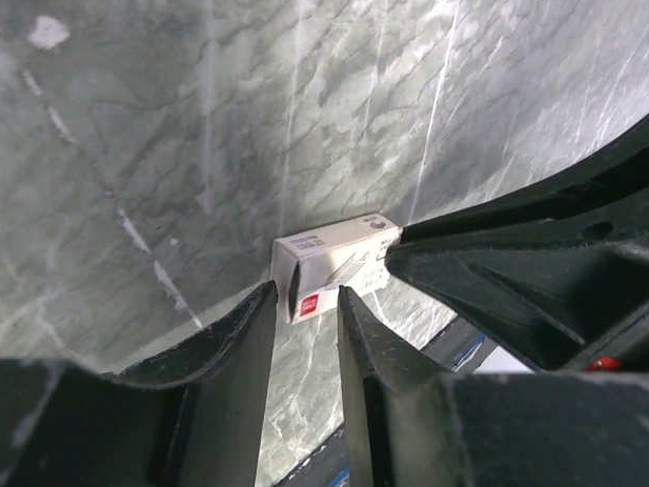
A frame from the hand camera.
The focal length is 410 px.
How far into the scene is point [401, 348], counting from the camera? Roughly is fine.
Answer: ~9 cm
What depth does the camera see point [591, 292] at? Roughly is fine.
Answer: ~15 cm
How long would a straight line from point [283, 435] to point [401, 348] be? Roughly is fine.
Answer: ~17 cm
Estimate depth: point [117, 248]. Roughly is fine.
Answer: ~12 cm
